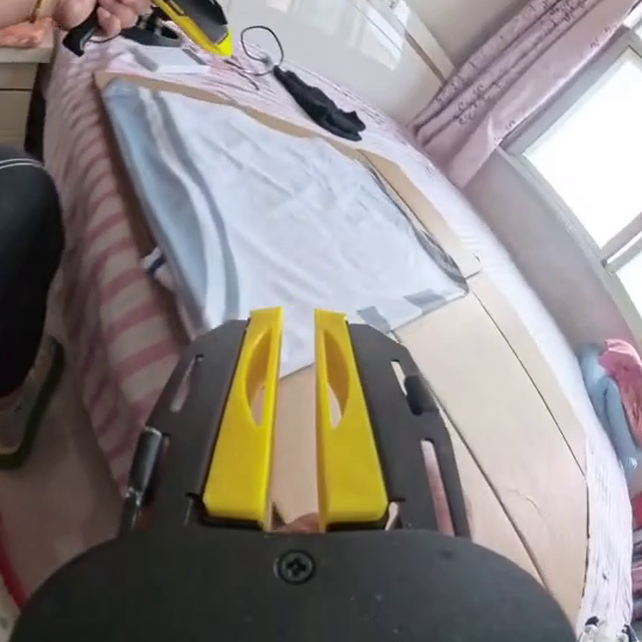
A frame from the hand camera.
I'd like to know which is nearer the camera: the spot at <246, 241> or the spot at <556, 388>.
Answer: spot at <246, 241>
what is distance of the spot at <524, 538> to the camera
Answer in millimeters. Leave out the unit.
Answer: 349
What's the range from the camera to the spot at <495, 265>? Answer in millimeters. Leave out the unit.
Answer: 1300
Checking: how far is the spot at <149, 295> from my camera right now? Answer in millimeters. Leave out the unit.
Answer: 260
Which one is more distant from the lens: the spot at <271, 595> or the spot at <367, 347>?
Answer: spot at <367, 347>
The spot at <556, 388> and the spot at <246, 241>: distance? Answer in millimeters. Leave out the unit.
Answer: 1021
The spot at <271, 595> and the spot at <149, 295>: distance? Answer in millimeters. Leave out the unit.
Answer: 269
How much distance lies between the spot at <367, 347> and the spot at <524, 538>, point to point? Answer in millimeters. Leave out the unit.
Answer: 471
